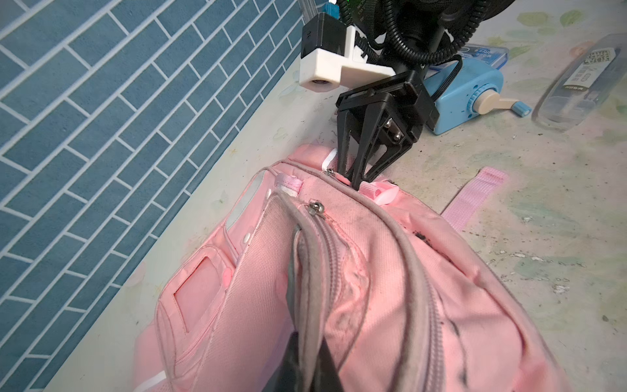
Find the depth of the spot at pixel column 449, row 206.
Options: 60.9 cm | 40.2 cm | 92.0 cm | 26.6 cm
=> 26.6 cm
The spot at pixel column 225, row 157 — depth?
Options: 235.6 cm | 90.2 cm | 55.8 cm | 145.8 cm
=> 55.8 cm
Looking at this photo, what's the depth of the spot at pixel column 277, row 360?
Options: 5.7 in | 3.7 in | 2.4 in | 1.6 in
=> 5.7 in
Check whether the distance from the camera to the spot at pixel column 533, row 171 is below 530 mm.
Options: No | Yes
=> Yes
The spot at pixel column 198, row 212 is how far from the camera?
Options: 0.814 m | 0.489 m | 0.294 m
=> 0.489 m
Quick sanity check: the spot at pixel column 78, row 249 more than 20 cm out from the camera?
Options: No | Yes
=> Yes
